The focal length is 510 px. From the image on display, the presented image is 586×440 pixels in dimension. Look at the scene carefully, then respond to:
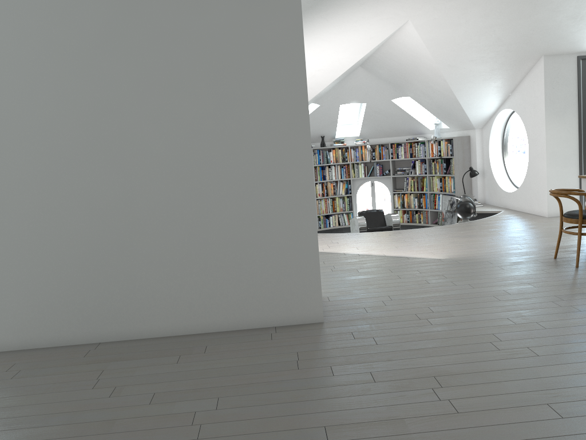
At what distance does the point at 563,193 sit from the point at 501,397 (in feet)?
9.72

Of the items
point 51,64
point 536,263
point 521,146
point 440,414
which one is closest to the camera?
point 440,414

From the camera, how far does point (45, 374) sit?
3218mm

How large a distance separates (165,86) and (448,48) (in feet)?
16.3

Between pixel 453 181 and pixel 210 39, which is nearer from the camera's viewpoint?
pixel 210 39

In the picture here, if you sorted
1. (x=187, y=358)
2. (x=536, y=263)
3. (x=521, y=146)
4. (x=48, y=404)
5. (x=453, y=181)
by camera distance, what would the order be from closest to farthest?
1. (x=48, y=404)
2. (x=187, y=358)
3. (x=536, y=263)
4. (x=453, y=181)
5. (x=521, y=146)

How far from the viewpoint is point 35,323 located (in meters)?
3.70

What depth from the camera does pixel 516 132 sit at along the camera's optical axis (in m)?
31.8

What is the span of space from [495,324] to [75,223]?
3.05 metres

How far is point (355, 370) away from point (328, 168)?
359 inches

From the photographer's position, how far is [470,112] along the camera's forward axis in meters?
9.19

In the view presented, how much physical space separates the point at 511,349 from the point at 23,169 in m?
3.46

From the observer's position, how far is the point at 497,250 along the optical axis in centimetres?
580

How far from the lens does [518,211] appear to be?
8.73m

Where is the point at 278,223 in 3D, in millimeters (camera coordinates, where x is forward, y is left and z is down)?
(3726, 103, 135)

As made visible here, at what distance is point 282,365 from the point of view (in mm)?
3095

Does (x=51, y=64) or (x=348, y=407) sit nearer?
(x=348, y=407)

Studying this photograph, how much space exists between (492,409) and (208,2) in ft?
10.0

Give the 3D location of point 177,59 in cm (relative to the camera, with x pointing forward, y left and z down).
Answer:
(357, 81, -102)

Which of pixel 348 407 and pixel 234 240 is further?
pixel 234 240

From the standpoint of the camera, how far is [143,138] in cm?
361

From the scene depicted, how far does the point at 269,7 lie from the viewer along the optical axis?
11.7 ft

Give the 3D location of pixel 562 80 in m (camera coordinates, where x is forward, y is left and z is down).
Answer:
(7.66, -4.07, -1.87)
